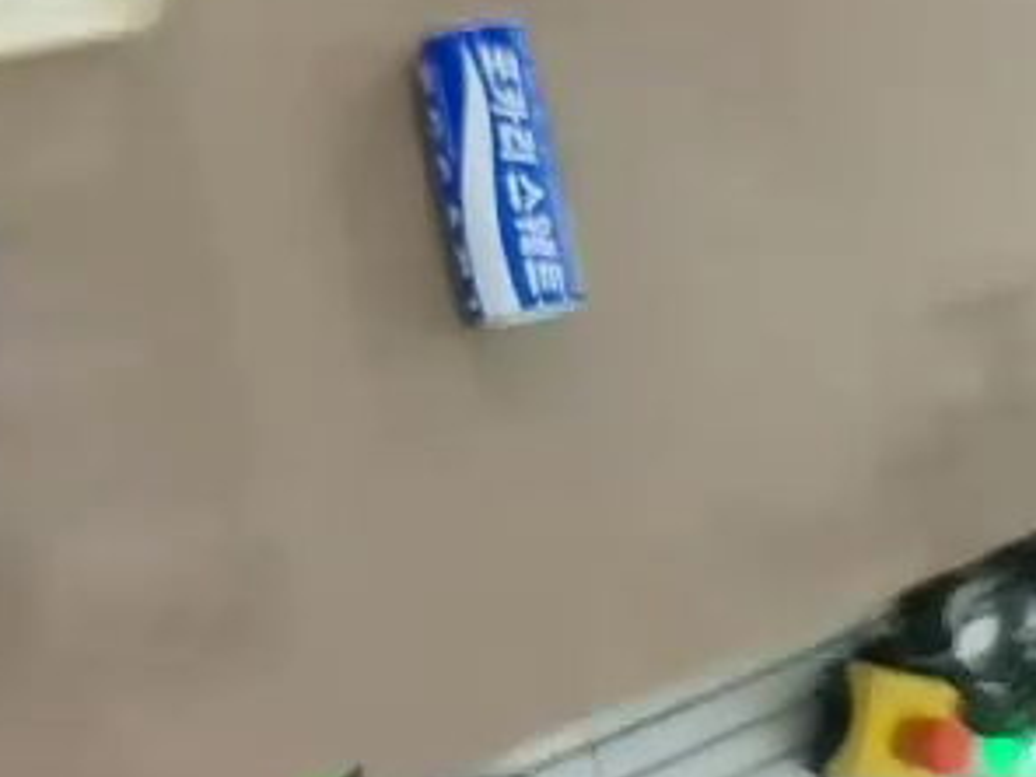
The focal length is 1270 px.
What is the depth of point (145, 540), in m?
0.50
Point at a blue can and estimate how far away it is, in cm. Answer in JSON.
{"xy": [488, 127], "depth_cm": 53.7}
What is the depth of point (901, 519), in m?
0.71
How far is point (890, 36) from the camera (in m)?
0.73
